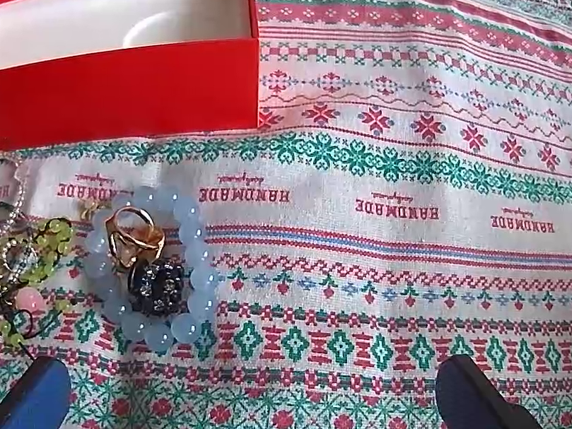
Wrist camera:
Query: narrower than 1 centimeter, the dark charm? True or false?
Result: False.
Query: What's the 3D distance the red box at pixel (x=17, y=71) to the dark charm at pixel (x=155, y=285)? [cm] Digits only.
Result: 11.5
